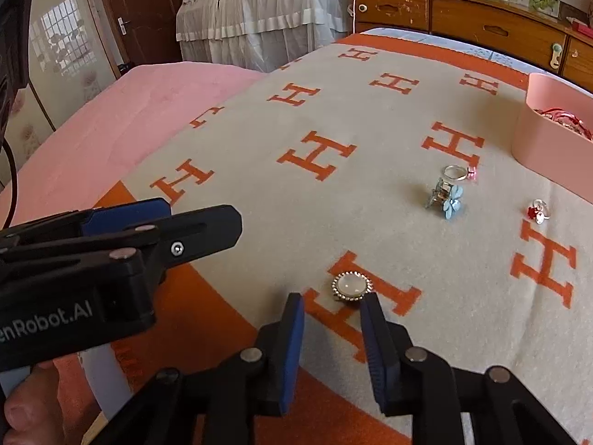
How far away from the viewer does the round white brooch sit? Answer in centimeters. A rough figure will do. Just the number.
Answer:
13
The round white brooch: how wide? Answer in centimeters. A rough figure will do. Just the number.
Answer:
2
please estimate depth for the blue flower clip
Answer in centimeters. A rough figure will do. Just the number.
Answer:
15
